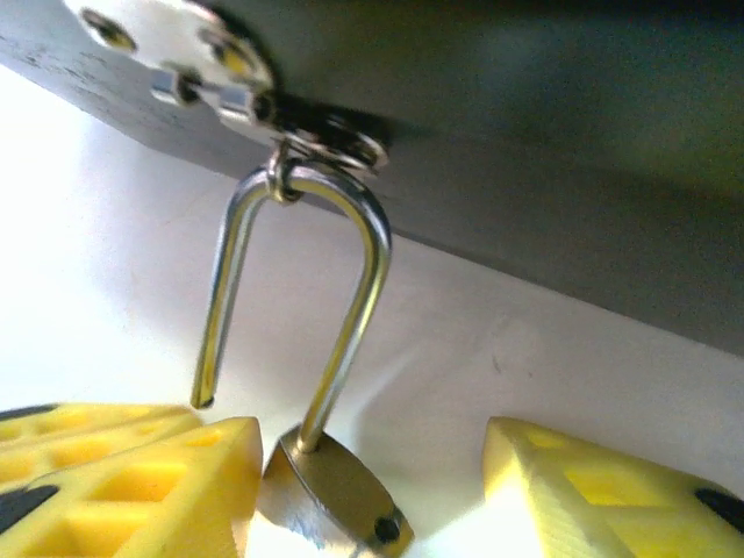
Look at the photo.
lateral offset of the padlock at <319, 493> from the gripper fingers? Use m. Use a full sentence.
The lateral move that lines the hand up with the padlock at <319, 493> is 0.010 m to the left.

